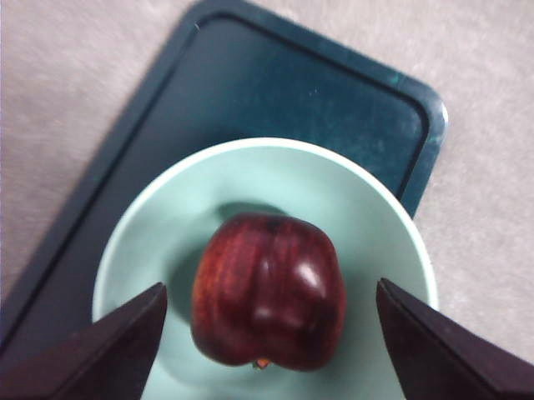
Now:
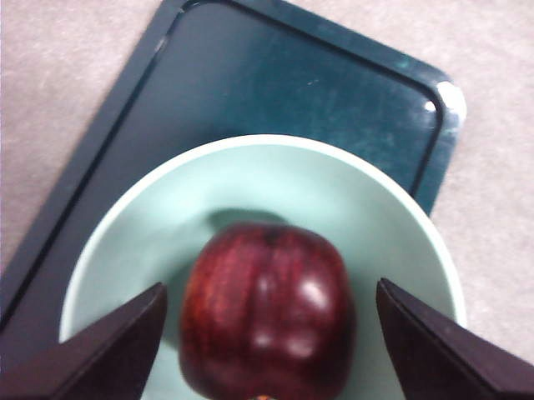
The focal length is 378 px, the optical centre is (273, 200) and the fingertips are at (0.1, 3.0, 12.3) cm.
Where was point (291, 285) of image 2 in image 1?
[289, 265]
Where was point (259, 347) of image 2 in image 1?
[261, 316]
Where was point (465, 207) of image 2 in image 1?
[447, 208]
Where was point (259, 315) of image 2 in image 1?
[262, 289]
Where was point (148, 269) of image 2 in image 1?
[165, 251]
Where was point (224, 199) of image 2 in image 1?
[232, 193]
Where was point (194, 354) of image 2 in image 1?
[206, 321]
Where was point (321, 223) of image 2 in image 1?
[316, 216]
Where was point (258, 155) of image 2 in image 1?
[263, 155]
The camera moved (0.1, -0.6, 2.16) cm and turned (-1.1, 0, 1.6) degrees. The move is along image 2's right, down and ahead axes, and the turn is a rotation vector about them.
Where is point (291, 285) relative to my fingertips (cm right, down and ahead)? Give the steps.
Same point in image 1: (289, 265)
Lens distortion: small
Without the rotation = (289, 265) rotated by (1.1, 0, -1.6) degrees = (291, 257)
Parallax in y = 257 - 285 = -28 px
Pixels from centre = 257 - 200 = 57 px
Depth = (focal length × move down - pixels from centre × move ahead) / parallax = (378 × (-0.6) - 57 × 2.16) / (-28) = (-226.8 - 123.12) / (-28) = -349.92 / (-28) = 12.5 cm
Right of the camera = (x - centre x) × depth / focal length = (291 - 273) × 12.5 / 378 = 0.6 cm
Down from the camera = (y - centre y) × depth / focal length = (285 - 200) × 12.5 / 378 = 2.8 cm
From the fingertips = (right, down, depth) - fingertips = (0.6, 2.8, 12.5) - (0.1, 3.0, 12.3) = (0.5, -0.2, 0.2) cm
Would the fingertips close on that exact spot? yes
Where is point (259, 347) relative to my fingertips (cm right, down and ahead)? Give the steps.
Same point in image 1: (261, 316)
Lens distortion: small
Without the rotation = (261, 316) rotated by (1.1, 0, -1.6) degrees = (264, 308)
Parallax in y = 308 - 347 = -39 px
Pixels from centre = 308 - 200 = 108 px
Depth = (focal length × move down - pixels from centre × move ahead) / parallax = (378 × (-0.6) - 108 × 2.16) / (-39) = (-226.8 - 233.28) / (-39) = -460.08 / (-39) = 11.8 cm
Right of the camera = (x - centre x) × depth / focal length = (259 - 273) × 11.8 / 378 = -0.4 cm
Down from the camera = (y - centre y) × depth / focal length = (347 - 200) × 11.8 / 378 = 4.6 cm
From the fingertips = (right, down, depth) - fingertips = (-0.4, 4.6, 11.8) - (0.1, 3.0, 12.3) = (-0.5, 1.6, -0.5) cm
Would the fingertips close on that exact spot? maybe
